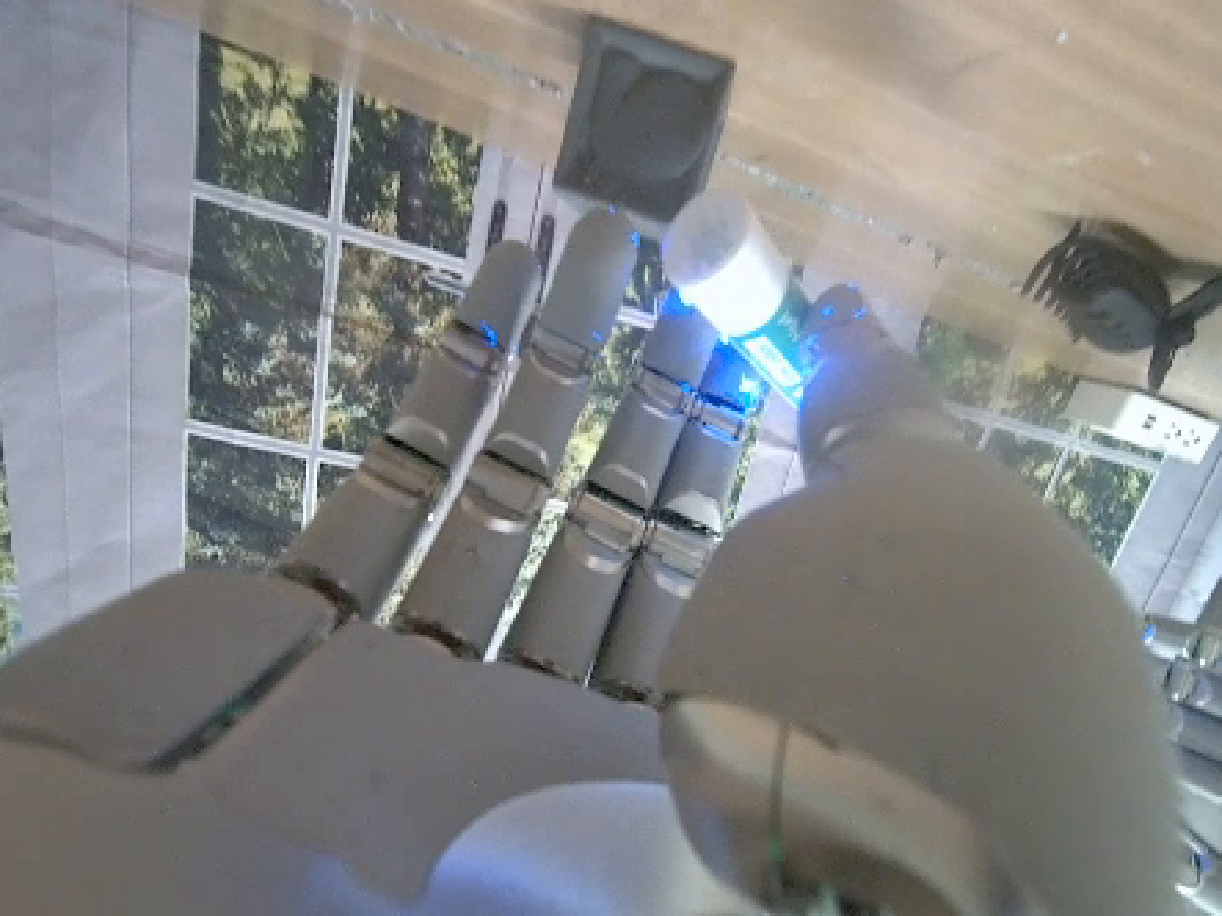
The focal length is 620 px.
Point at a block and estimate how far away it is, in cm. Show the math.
Location: (646, 120)
Edge pixels: (571, 102), (716, 148)
Apparent span = √((716 − 571)² + (148 − 102)²) = 152 px
True span ≈ 5.4 cm
Distance from the camera = focal length × true span / apparent span = 620 × 5.4 / 152 = 22.0 cm
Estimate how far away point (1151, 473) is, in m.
0.77
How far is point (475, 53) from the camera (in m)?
0.30
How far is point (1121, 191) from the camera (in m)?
0.21
